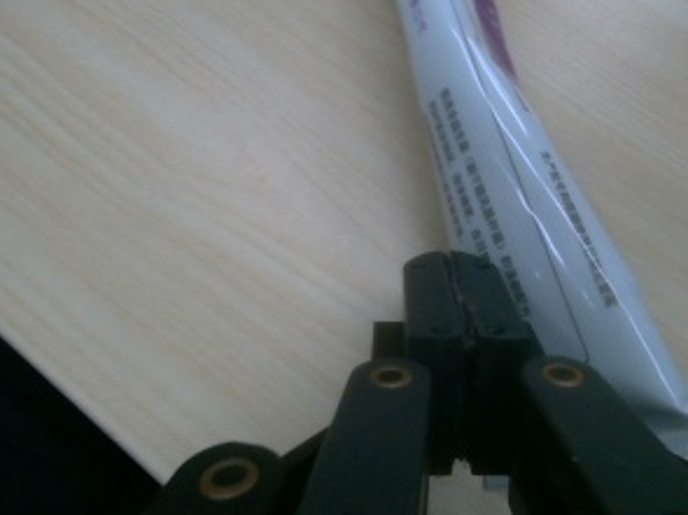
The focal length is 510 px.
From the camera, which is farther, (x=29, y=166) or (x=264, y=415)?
(x=29, y=166)

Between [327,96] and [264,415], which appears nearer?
[264,415]

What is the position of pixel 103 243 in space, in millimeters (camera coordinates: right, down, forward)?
(-57, -3, 128)

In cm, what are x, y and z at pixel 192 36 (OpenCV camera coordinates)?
(-4.2, -6.3, 14.8)

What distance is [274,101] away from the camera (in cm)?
14.0

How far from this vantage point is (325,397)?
0.11 metres

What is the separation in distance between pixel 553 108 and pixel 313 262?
0.08 meters

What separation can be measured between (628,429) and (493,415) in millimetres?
22

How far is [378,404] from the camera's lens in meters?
0.06

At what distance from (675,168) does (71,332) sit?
157 millimetres

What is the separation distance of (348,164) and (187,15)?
0.221 ft

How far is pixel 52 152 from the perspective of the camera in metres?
0.14

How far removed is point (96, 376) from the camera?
117 millimetres

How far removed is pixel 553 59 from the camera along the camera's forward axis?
0.468ft

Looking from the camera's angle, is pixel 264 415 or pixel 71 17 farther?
pixel 71 17

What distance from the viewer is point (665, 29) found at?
14.5cm

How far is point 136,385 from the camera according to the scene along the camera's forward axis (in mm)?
116

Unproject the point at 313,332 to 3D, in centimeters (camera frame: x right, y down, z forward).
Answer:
(-0.7, 1.7, 11.9)

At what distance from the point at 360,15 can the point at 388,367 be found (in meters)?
0.12

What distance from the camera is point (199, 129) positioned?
0.451 feet
